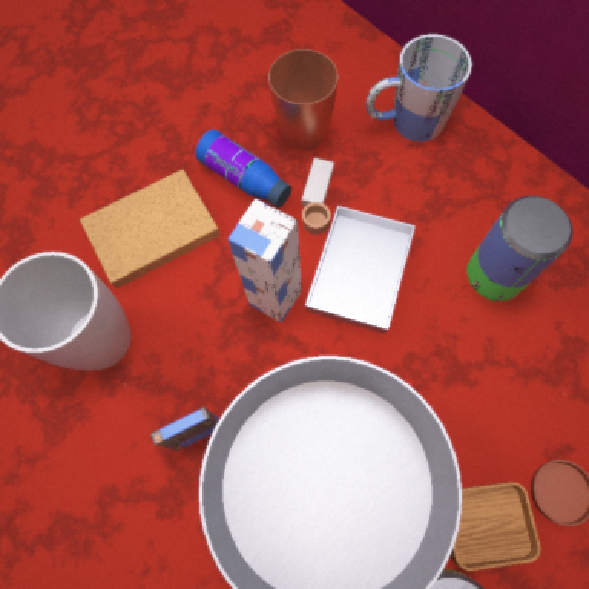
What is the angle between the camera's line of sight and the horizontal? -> 70°.
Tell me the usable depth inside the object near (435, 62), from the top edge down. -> 4 inches.
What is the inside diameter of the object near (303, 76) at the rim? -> 3 inches.
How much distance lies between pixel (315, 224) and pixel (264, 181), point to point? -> 3 inches.
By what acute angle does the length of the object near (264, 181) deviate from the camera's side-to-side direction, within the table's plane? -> 38°.
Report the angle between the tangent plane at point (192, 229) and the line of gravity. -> 89°.
